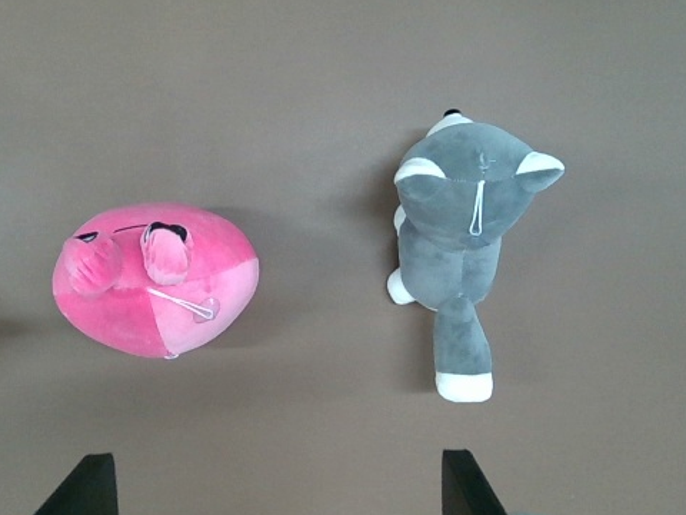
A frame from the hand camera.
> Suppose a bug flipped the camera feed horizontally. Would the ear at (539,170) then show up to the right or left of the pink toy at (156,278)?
Left.
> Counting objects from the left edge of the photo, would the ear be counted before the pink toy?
No.
